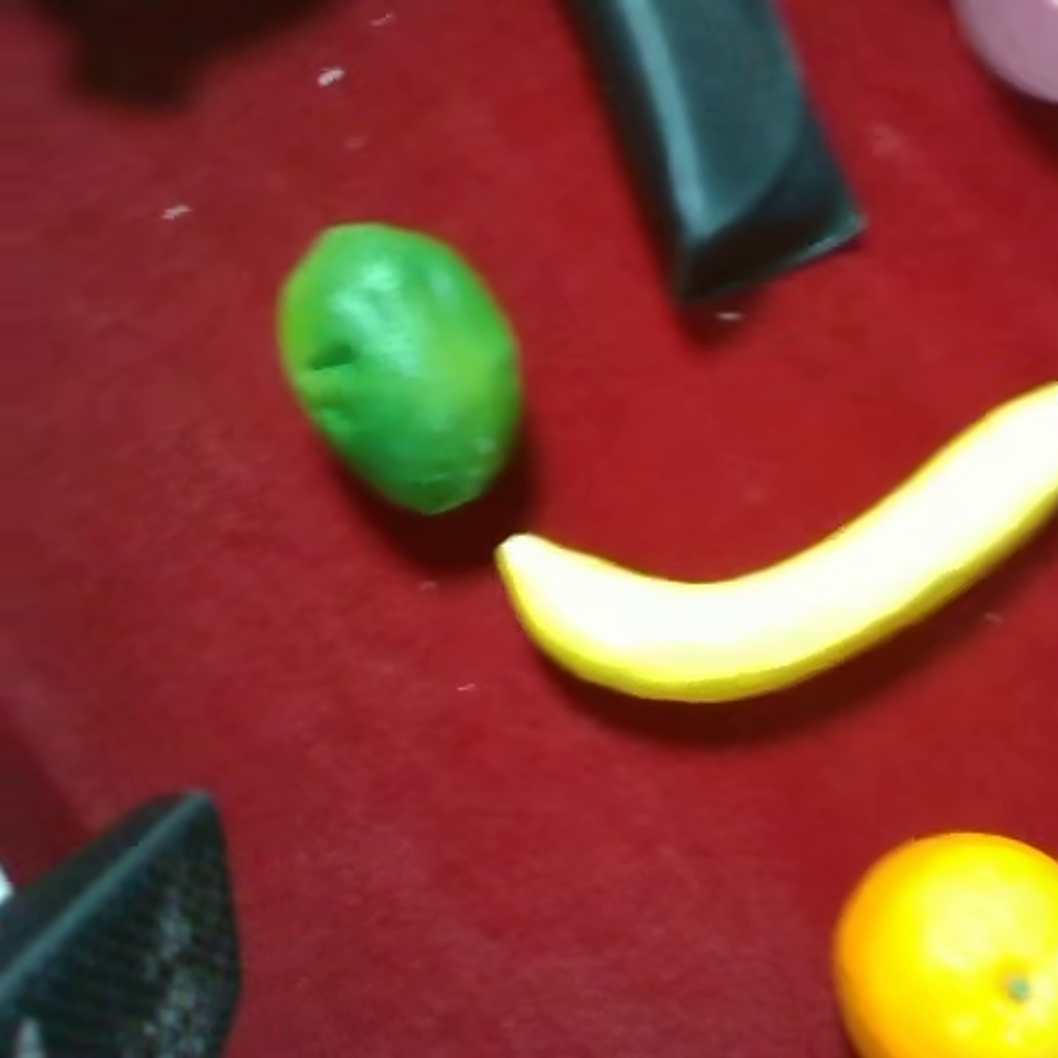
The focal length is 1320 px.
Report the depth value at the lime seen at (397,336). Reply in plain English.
The estimated depth of the lime seen at (397,336) from the camera is 36 centimetres.
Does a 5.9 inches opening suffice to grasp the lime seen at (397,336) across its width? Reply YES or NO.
YES.
